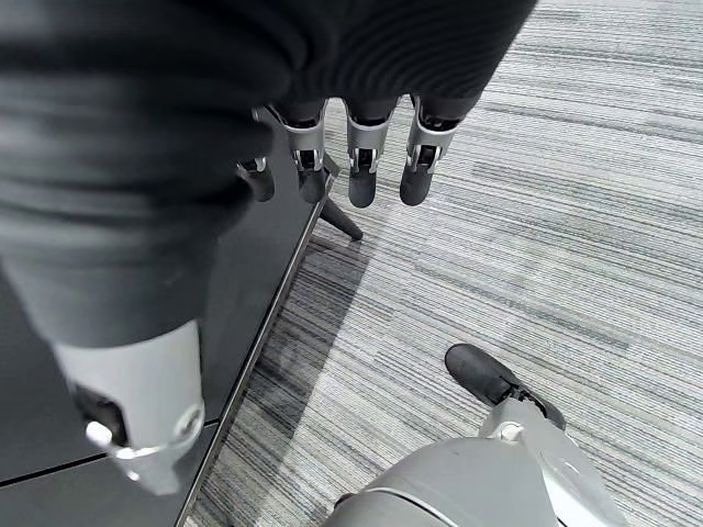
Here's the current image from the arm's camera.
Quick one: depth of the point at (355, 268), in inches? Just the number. 27.7
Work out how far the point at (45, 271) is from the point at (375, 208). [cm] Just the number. 69.0
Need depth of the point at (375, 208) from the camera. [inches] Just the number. 28.2
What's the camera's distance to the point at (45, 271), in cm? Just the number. 5.5
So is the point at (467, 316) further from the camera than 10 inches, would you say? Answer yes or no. Yes.
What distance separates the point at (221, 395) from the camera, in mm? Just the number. 470
